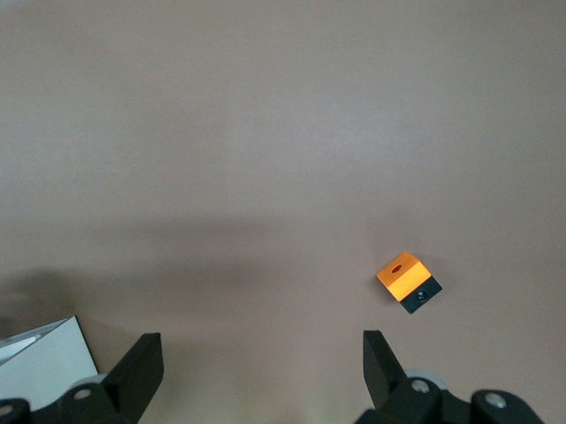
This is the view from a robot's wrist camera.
| the orange square block at pixel x=407, y=280 depth estimate | 571 millimetres |
| estimated depth of the point at x=141, y=165 | 621 millimetres |
| range the orange square block at pixel x=407, y=280 to the point at x=266, y=178 | 300 millimetres |
| the point at x=376, y=404 observed depth | 129 millimetres |
| distance camera to the point at x=294, y=42 | 592 millimetres |
| the point at x=472, y=227 camera distance | 629 millimetres |
| 3D dist the point at x=376, y=404 to the point at x=464, y=71 | 632 millimetres |
| camera-to-point at x=266, y=178 distance | 622 millimetres |
